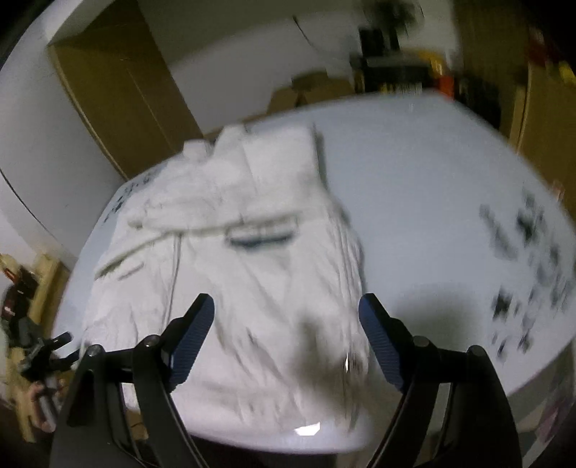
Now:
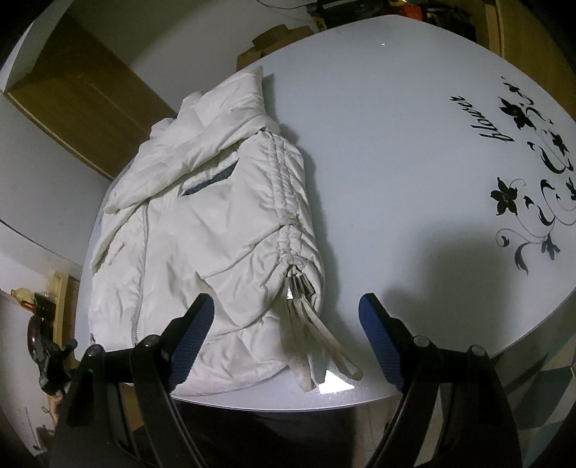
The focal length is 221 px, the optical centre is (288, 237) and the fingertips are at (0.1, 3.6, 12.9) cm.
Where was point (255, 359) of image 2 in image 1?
[302, 413]
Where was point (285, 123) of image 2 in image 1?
[337, 196]
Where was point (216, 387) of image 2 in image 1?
[261, 432]
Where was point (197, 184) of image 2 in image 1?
[247, 239]
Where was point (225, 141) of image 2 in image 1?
[288, 209]
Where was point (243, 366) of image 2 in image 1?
[292, 418]
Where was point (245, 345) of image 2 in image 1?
[295, 402]
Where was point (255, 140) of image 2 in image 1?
[321, 222]
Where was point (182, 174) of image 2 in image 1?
[233, 224]
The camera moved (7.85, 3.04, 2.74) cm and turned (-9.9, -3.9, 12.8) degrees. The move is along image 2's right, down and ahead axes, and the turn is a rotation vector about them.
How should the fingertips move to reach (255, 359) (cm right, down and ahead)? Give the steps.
Match in image 1: (302, 413)
Lens distortion: too large to triangulate
Depth by eye: about 13.7 cm
Right of the camera: about -2.3 cm
Down from the camera: about 8.5 cm
From the fingertips = (right, down, depth) - fingertips = (-2.3, 8.5, 13.7) - (0.1, 3.6, 12.9) = (-2.4, 4.9, 0.8) cm
Between the fingers? no
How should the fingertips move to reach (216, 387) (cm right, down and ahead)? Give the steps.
Match in image 1: (261, 432)
Lens distortion: too large to triangulate
Depth by eye: about 13.7 cm
Right of the camera: about -5.7 cm
Down from the camera: about 11.8 cm
From the fingertips = (right, down, depth) - fingertips = (-5.7, 11.8, 13.7) - (0.1, 3.6, 12.9) = (-5.8, 8.2, 0.8) cm
Between the fingers? no
